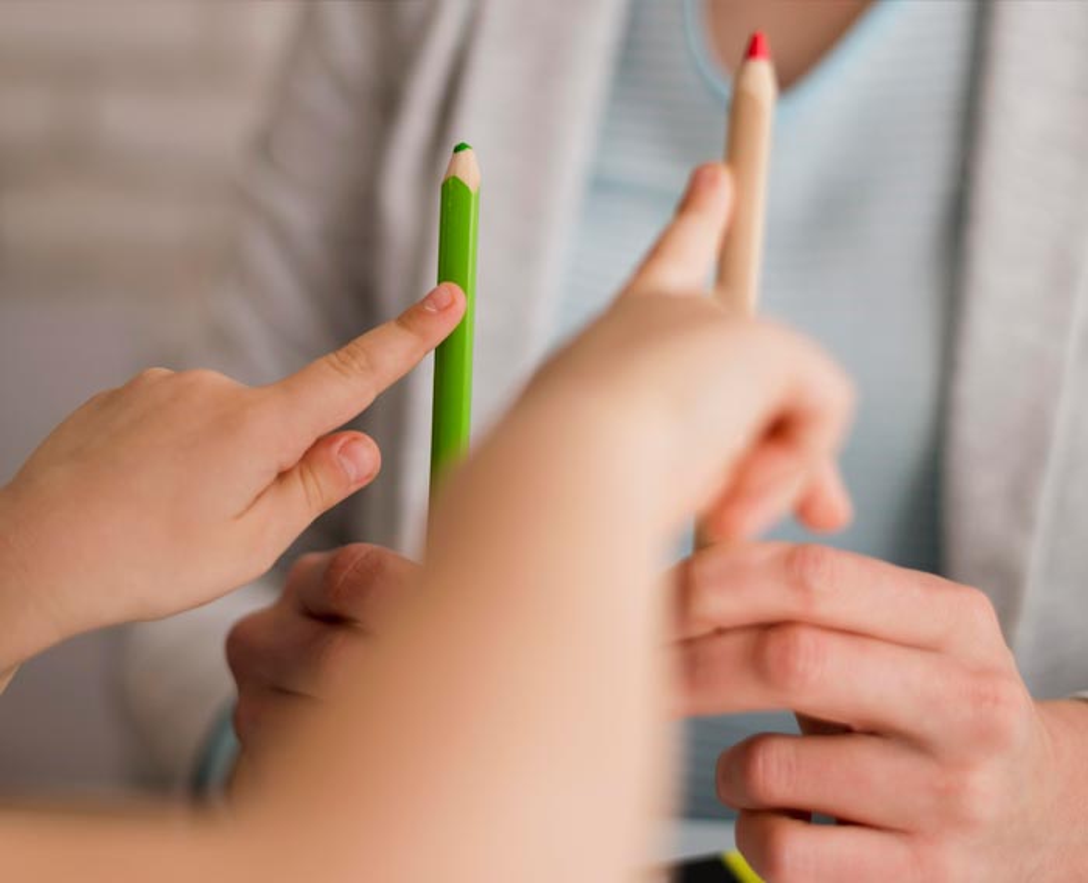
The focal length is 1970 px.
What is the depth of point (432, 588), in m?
0.409
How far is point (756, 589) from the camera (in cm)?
52.2
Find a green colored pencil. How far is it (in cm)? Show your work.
Pixel: (462, 336)
Opposite edges: (434, 492), (462, 143)
Size in the image = sqrt((462 - 434)**2 + (492 - 143)**2) = 350 px
Actual size ~ 9.0 cm
Depth = focal length * actual size / size in the image = 1970 * 9.0 / 350 = 50.7 cm
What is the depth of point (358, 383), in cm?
53.9
